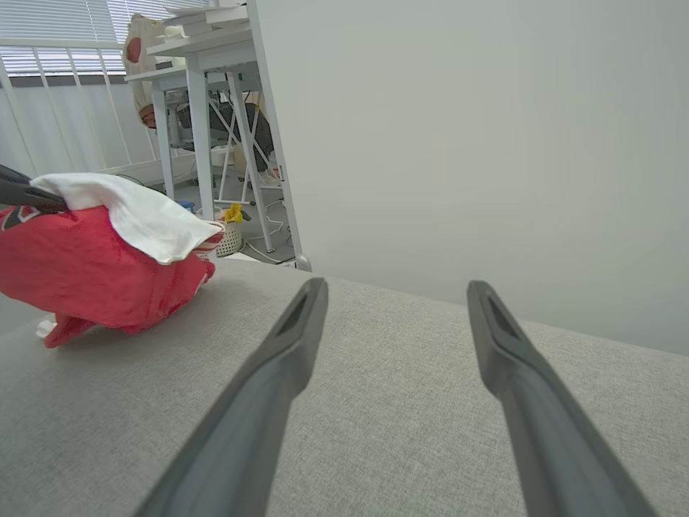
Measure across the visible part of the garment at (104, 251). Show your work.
Physical size ≈ 15.3 cm
Edge pixels: (36, 177), (165, 318)
Size in pixels = √((165 − 36)² + (318 − 177)²) = 191 px
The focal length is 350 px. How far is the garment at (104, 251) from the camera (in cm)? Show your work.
Distance from the camera = focal length × physical size / size in pixels = 350 × 15.3 / 191 = 28.0 cm
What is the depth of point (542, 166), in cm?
47.2
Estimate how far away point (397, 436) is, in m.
0.23
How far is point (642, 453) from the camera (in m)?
0.21
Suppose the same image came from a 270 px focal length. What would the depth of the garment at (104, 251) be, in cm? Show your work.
Distance from the camera = focal length × physical size / size in pixels = 270 × 15.3 / 191 = 21.6 cm
